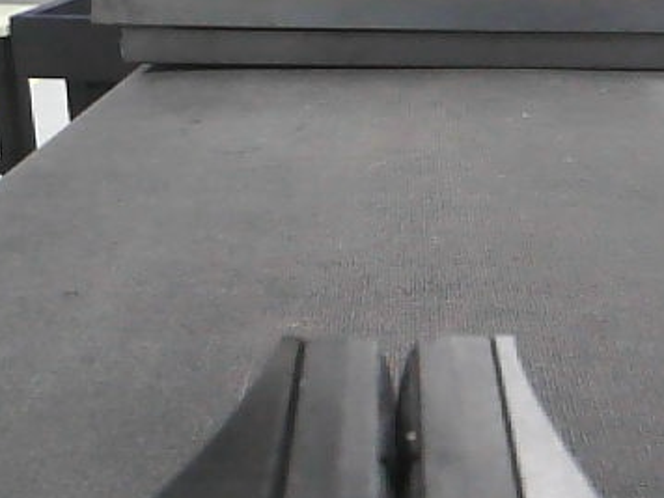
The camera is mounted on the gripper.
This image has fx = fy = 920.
Quick one: depth of the spot at [398, 60]? (in m) Roughly is fine. Leave out the unit. 0.92
Tell me the distance from the viewpoint to the spot at [437, 23]. (in m) Roughly is fine. Leave out the unit. 0.89
What depth would a depth sensor at the camera report for the spot at [250, 97]? (in m) Roughly is fine. Leave out the unit. 0.85
